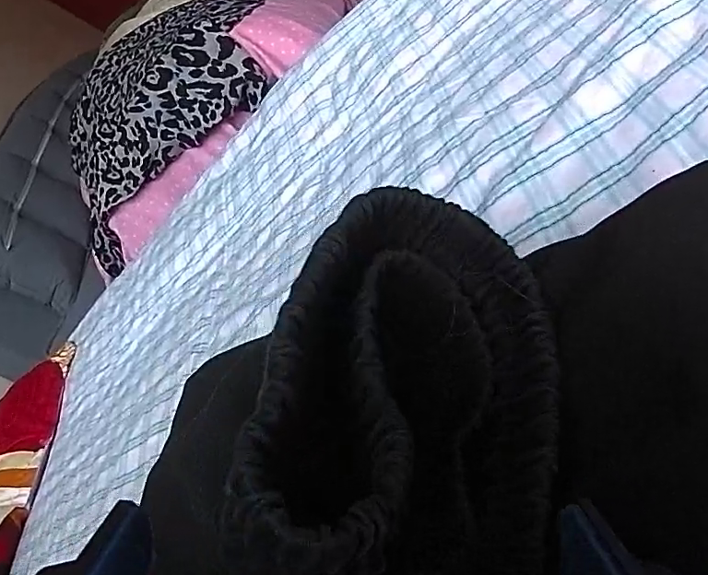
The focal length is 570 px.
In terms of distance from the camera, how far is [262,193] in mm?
583

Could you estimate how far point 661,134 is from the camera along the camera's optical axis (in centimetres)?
20.7

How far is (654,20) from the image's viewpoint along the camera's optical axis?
241 mm

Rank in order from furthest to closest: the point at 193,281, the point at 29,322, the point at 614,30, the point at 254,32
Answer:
the point at 29,322
the point at 254,32
the point at 193,281
the point at 614,30

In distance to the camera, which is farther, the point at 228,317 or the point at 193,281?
the point at 193,281

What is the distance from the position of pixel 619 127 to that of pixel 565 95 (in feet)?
0.169

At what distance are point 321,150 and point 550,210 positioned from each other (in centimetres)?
32.6

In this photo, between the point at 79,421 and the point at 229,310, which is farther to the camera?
the point at 79,421

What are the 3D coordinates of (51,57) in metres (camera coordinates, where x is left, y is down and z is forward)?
(1.642, -1.318, 2.631)

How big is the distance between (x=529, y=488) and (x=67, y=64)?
9.139 ft

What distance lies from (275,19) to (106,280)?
80.7 centimetres

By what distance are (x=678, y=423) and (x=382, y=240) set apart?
0.271ft

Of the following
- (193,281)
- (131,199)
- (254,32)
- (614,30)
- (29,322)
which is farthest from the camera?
(29,322)

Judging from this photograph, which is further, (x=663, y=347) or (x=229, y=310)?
(x=229, y=310)

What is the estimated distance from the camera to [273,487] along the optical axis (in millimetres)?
98

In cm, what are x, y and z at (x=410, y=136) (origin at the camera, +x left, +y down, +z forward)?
(-4.0, -10.7, 39.1)

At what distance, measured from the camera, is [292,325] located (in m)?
0.117

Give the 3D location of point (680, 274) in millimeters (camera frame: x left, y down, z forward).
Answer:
(-82, -5, 127)

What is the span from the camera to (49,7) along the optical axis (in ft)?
9.685

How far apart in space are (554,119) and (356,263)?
18.8 centimetres

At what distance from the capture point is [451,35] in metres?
0.425

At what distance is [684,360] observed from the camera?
0.115 m

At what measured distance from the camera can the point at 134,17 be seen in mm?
1909
